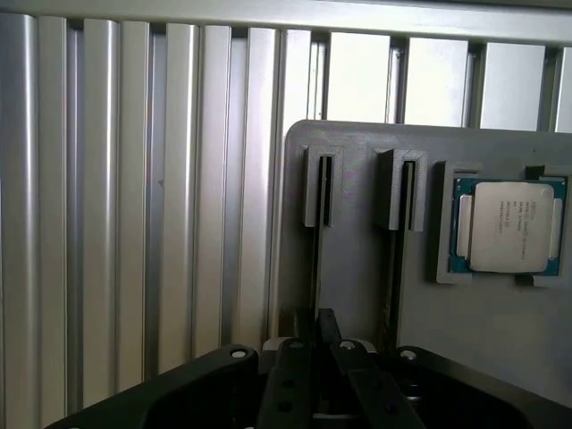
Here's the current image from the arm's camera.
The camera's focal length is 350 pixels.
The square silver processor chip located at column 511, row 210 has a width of 1.5in.
